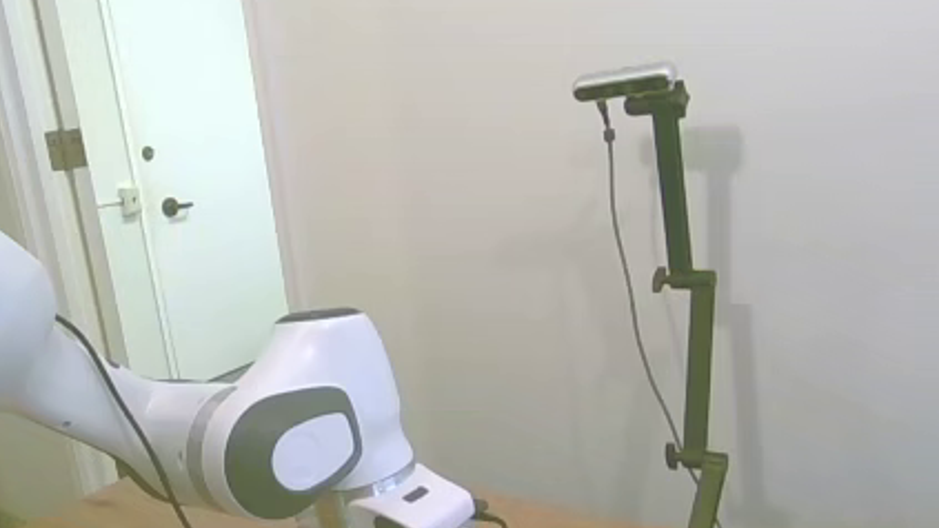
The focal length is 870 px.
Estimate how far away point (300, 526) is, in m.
0.754
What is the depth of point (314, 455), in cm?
59.3
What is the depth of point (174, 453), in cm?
62.1
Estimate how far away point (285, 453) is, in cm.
58.0
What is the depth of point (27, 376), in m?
0.503
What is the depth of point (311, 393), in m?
0.604
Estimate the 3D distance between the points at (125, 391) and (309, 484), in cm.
15.8
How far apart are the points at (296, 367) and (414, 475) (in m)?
0.134
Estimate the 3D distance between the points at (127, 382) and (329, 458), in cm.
16.3
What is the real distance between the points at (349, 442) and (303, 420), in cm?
4.5
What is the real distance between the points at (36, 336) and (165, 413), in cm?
17.4
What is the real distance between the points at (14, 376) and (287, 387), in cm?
18.6
